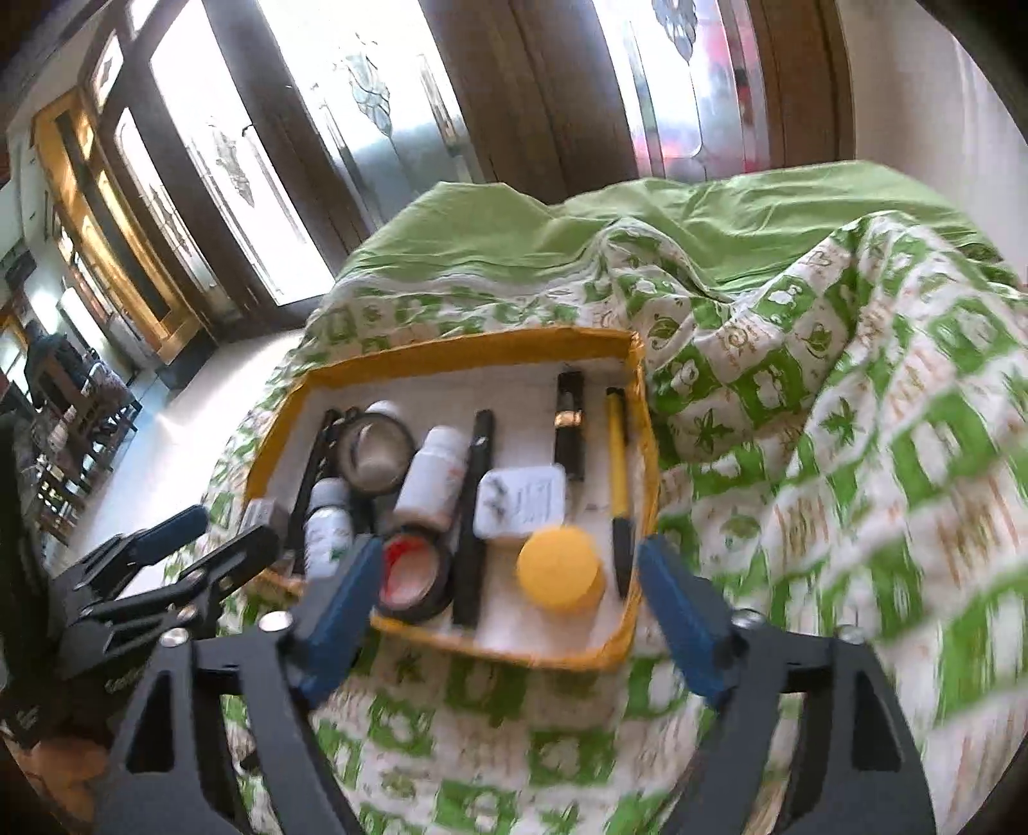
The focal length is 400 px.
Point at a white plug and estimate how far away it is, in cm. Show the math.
Pixel: (521, 501)
Opposite edges: (476, 505), (565, 499)
Span in pixels = √((565 - 476)² + (505 - 499)²) = 89 px
Physical span ≈ 5.0 cm
Depth = focal length · physical span / span in pixels = 400 · 5.0 / 89 = 22.5 cm
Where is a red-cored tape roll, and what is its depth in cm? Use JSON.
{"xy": [410, 572], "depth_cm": 22.8}
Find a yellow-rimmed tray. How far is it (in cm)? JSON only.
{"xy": [449, 351], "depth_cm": 28.1}
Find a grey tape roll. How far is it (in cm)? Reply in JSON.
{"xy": [375, 453], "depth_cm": 26.3}
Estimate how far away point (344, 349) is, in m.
0.379
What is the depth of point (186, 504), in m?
1.196
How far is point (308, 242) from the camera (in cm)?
131.9
